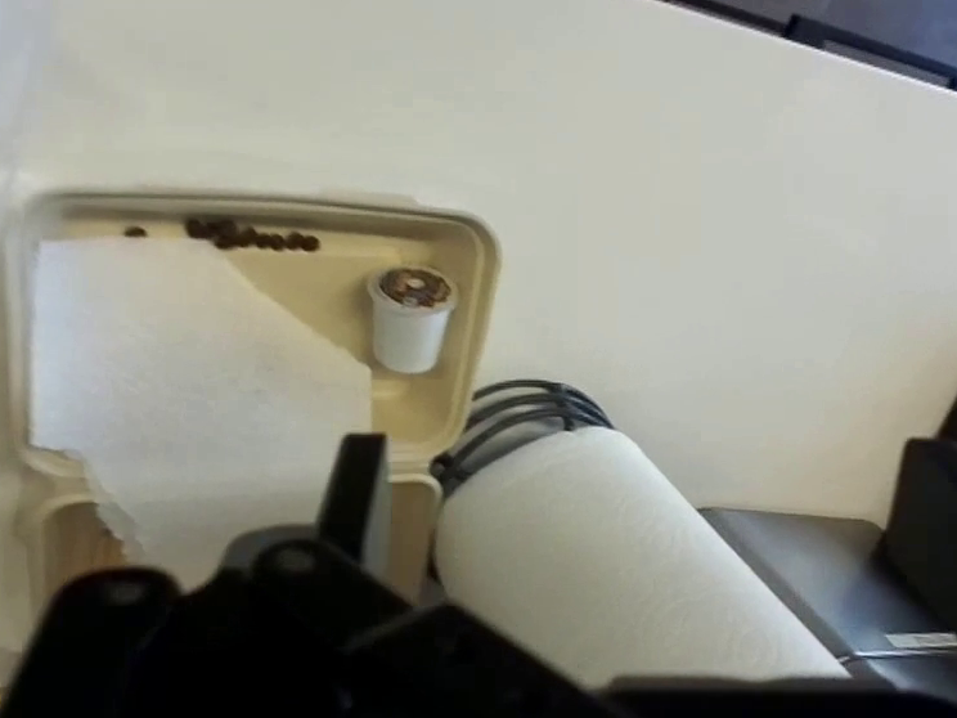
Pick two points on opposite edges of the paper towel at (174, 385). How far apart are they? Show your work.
Actual size ≈ 13.5 cm
Edges: (95, 486), (252, 286)
Size in pixels = √((252 - 95)² + (486 - 286)²) = 254 px
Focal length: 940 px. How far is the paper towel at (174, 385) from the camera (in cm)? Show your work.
Depth = focal length · actual size / size in pixels = 940 · 13.5 / 254 = 50.0 cm
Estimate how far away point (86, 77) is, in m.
0.441
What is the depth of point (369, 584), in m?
0.111
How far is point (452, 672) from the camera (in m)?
0.088
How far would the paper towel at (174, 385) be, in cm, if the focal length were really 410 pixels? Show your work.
Depth = focal length · actual size / size in pixels = 410 · 13.5 / 254 = 21.8 cm
